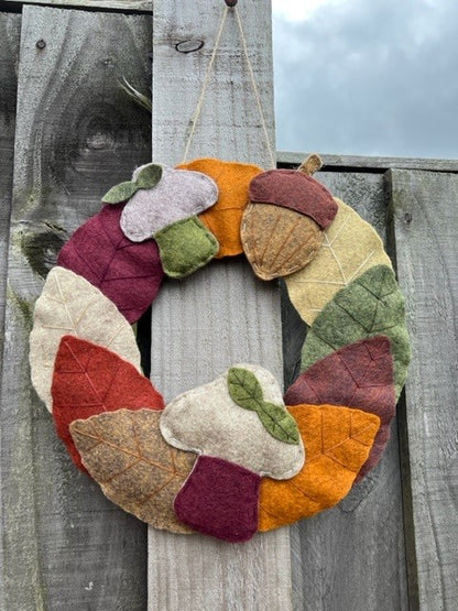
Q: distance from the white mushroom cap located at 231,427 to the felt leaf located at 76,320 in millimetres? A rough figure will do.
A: 151 mm.
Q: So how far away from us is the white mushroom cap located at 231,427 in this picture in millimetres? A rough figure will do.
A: 710 mm.
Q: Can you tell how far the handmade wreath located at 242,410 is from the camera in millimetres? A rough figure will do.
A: 716 mm.
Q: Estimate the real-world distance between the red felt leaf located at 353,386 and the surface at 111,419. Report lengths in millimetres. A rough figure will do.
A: 196 mm.
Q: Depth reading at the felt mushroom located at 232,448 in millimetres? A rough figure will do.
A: 707 mm.
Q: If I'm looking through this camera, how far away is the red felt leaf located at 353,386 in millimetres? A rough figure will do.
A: 739 mm.
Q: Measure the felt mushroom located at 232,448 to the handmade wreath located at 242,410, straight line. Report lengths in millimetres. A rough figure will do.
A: 31 mm.
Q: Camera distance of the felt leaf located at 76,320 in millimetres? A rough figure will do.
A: 734 mm.
